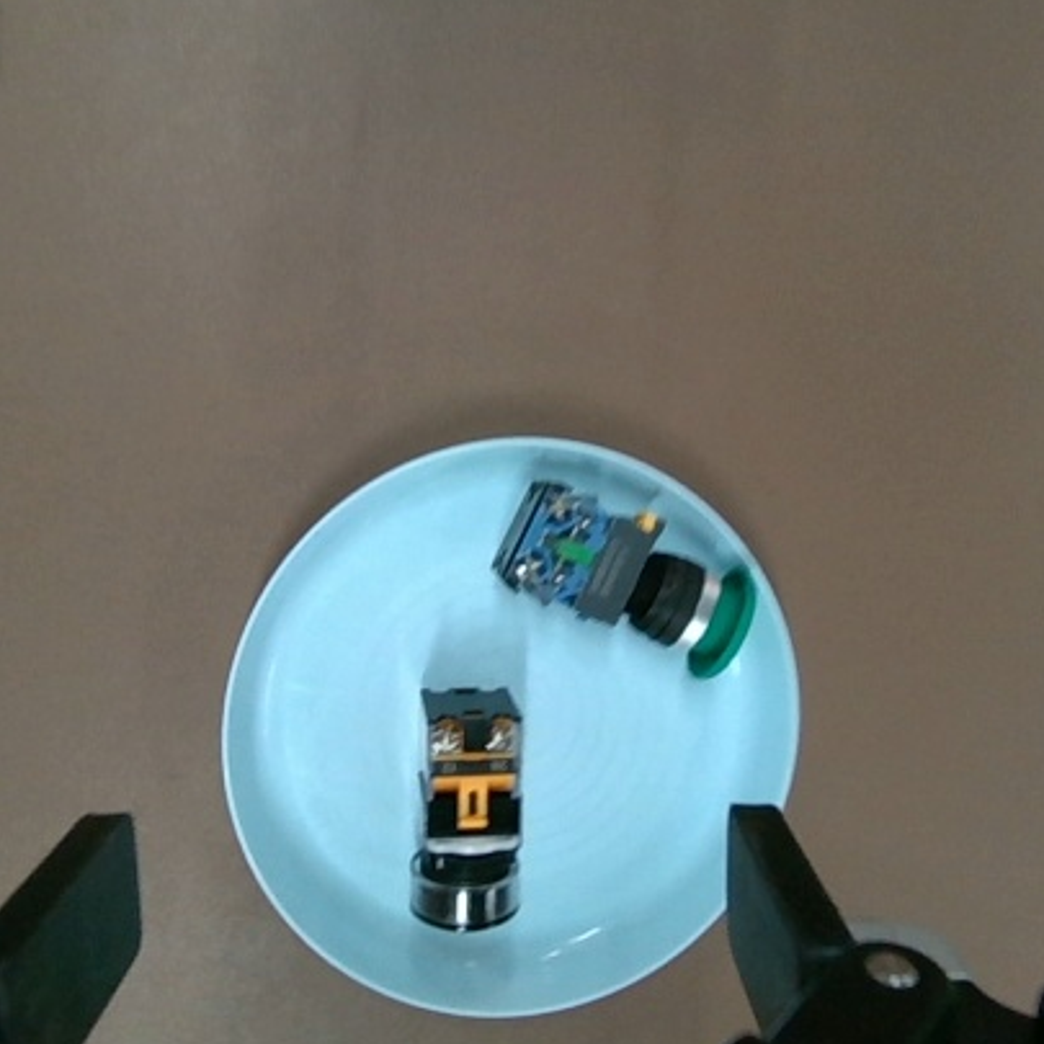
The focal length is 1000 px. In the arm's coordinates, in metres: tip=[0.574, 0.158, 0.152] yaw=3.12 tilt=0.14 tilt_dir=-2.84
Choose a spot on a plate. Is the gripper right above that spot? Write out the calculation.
Plate: pixel (313, 725)
Going straight down, the gripper lands at: (404, 623)
Gap right in the picture ≈ -0.029 m
Gap up in the picture ≈ -0.032 m
Picture right, in the arm's axes = (cos(yaw), sin(yaw)) = (cos(3.12), sin(3.12)) = (-1.000, 0.022)
Picture up, in the arm's axes = (-sin(yaw), cos(yaw)) = (-0.022, -1.000)
Move = gap right × picture right + gap up × picture up = -0.029 × (-1.000, 0.022) + (-0.032) × (-0.022, -1.000) = (0.030, 0.031) m
Goal = tip + move = (0.574, 0.158) + (0.030, 0.031) = (0.604, 0.189) m
Distance to move = √(0.030² + 0.031²) = 0.043 m
Lined up (within 0.02 m)? 0.043 ≥ 0.02, so no
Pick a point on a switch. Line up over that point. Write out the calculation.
Switch: pixel (467, 808)
Going straight down, the gripper lands at: (404, 623)
Gap right in the picture ≈ 0.016 m
Gap up in the picture ≈ -0.046 m
Picture right, in the arm's axes = (cos(yaw), sin(yaw)) = (cos(3.12), sin(3.12)) = (-1.000, 0.022)
Picture up, in the arm's axes = (-sin(yaw), cos(yaw)) = (-0.022, -1.000)
Move = gap right × picture right + gap up × picture up = 0.016 × (-1.000, 0.022) + (-0.046) × (-0.022, -1.000) = (-0.015, 0.046) m
Goal = tip + move = (0.574, 0.158) + (-0.015, 0.046) = (0.559, 0.204) m
Distance to move = √((-0.015)² + 0.046²) = 0.048 m
Already lined up (within 0.02 m)? 0.048 ≥ 0.02, so no
